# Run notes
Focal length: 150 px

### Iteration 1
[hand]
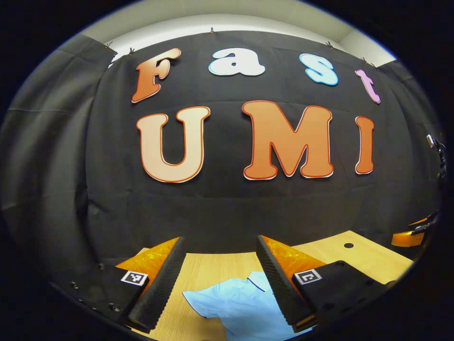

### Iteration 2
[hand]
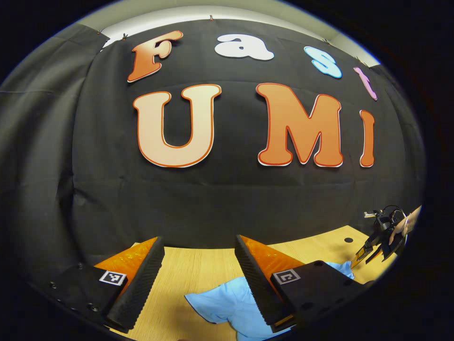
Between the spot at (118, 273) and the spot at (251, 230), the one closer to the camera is the spot at (118, 273).
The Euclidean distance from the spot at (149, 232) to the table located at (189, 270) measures 9.9 inches.
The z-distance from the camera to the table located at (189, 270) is 16.2 inches.
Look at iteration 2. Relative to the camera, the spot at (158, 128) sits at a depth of 19.9 inches.
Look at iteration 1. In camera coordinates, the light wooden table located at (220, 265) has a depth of 20.0 inches.
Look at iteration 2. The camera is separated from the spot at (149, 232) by 20.7 inches.
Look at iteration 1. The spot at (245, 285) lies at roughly 14.4 inches from the camera.
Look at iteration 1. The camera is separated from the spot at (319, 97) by 17.9 inches.
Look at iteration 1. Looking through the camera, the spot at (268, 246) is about 4.7 inches away.
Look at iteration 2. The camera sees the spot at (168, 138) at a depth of 20.2 inches.
